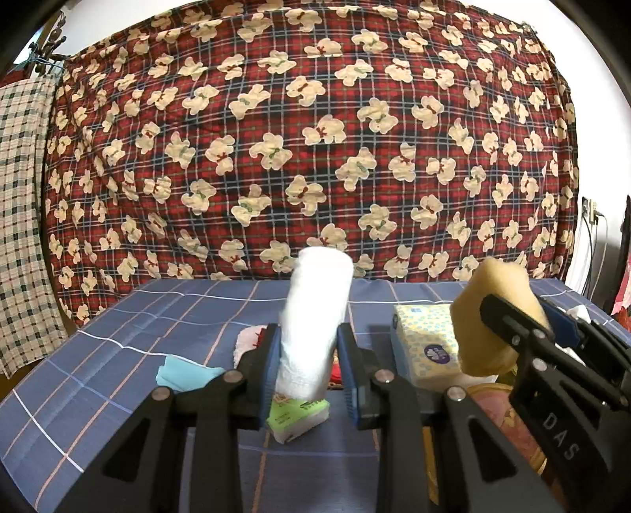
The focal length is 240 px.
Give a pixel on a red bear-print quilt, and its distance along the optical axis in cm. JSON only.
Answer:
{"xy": [315, 157], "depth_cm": 39.2}

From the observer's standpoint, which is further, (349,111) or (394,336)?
(349,111)

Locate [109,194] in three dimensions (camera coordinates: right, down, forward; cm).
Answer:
(-51.7, -19.5, 44.3)

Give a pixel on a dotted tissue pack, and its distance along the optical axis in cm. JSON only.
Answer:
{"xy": [428, 343], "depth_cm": 19.9}

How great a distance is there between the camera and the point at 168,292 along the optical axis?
43.1 cm

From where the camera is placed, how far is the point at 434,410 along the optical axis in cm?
6.2

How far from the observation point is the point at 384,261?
47.7 centimetres

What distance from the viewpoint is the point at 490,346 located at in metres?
0.105

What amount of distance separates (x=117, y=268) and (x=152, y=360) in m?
0.439

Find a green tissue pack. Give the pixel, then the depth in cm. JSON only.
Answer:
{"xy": [297, 418], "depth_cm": 15.7}

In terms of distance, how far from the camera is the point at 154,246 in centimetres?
48.7

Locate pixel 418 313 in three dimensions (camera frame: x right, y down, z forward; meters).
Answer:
(0.125, 0.050, 0.251)

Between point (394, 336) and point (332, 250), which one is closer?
point (332, 250)

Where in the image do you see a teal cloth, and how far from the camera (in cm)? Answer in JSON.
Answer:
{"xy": [184, 375], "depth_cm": 19.3}

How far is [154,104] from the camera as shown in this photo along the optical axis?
34.4 centimetres

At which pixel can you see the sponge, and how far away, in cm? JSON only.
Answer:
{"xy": [475, 335], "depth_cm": 12.0}

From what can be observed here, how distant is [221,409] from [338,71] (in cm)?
51.4

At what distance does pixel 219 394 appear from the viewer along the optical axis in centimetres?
6.7

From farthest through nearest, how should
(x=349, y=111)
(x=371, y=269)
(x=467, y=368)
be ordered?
(x=371, y=269), (x=349, y=111), (x=467, y=368)

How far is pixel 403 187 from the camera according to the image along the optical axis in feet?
1.358

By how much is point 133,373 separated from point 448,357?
33.3 cm

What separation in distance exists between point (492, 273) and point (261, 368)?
0.457 ft

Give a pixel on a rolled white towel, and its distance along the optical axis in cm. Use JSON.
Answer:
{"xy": [315, 319], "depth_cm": 11.2}
